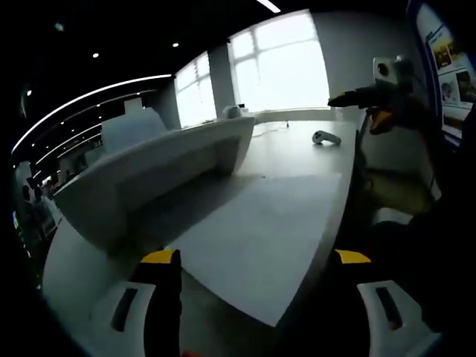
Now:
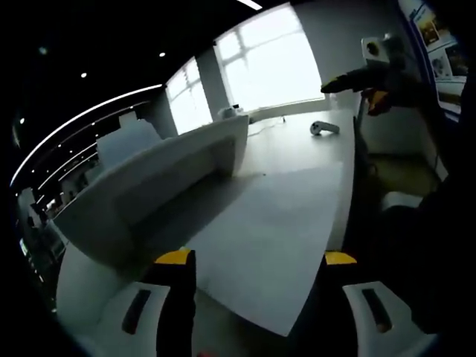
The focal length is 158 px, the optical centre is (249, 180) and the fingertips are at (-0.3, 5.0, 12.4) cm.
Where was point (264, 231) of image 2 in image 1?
[259, 230]
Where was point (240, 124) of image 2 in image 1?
[246, 125]
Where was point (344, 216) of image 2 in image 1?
[336, 225]
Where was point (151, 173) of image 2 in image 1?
[154, 163]
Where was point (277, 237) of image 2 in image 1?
[271, 237]
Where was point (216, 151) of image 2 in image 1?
[219, 148]
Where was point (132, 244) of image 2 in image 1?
[125, 230]
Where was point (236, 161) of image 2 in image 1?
[238, 160]
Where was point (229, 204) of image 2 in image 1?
[226, 201]
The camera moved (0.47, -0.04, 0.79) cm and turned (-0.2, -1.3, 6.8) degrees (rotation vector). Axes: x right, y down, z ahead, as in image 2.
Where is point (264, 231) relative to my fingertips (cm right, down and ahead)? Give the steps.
In image 1: (259, 230)
Lens distortion: small
With the camera's turn undone = (259, 230) rotated by (0.2, 1.3, -6.8) degrees = (268, 228)
Shift in x = 268 − 264 = 4 px, too small to triangulate
Estimated depth ≈ 14.8 cm
Right of the camera ≈ 1.5 cm
Down from the camera ≈ 5.0 cm
Offset = (right, down, depth) − fingertips = (1.5, 5.0, 14.8) − (-0.3, 5.0, 12.4) = (1.8, 0.0, 2.4) cm
Between the fingers? no
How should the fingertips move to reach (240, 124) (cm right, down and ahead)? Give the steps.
In image 1: (246, 125)
Lens distortion: small
With the camera's turn undone = (246, 125) rotated by (0.2, 1.3, -6.8) degrees = (243, 125)
Shift in x = 243 − 240 = 3 px, too small to triangulate
Estimated depth ≈ 31.4 cm
Right of the camera ≈ -1.9 cm
Down from the camera ≈ -11.6 cm
Offset = (right, down, depth) − fingertips = (-1.9, -11.6, 31.4) − (-0.3, 5.0, 12.4) = (-1.6, -16.6, 19.0) cm
Between the fingers? no
